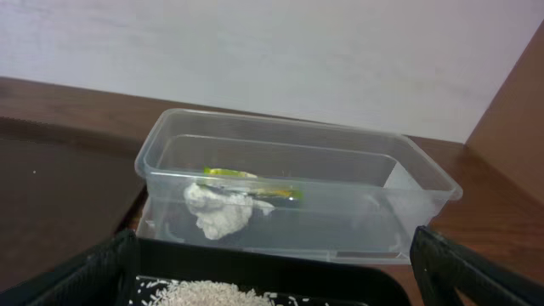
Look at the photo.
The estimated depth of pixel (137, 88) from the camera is 58.3 centimeters.
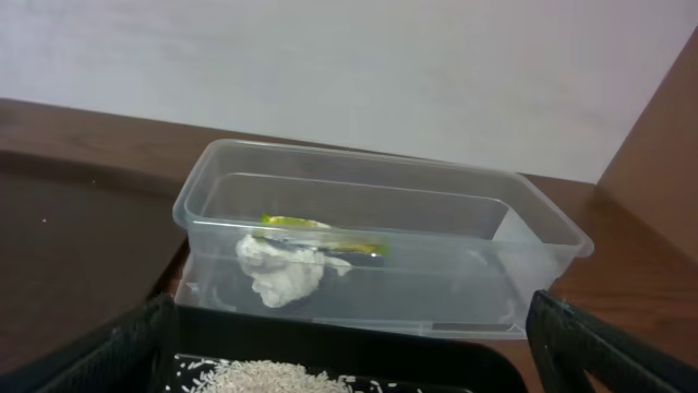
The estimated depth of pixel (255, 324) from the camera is 24.6 centimeters.
